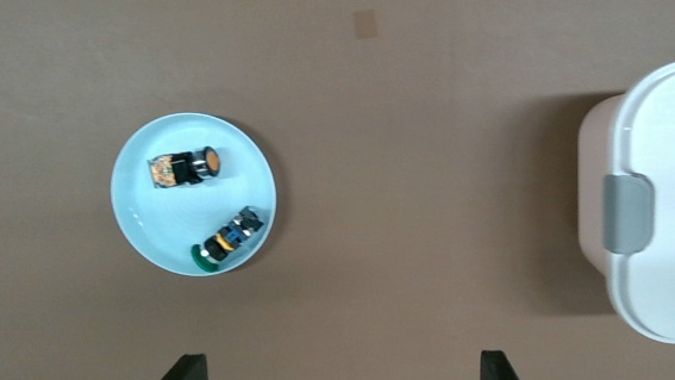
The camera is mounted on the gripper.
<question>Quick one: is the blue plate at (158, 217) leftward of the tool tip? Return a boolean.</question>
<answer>true</answer>
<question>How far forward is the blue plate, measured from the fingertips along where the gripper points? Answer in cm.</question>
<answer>37.2 centimetres</answer>
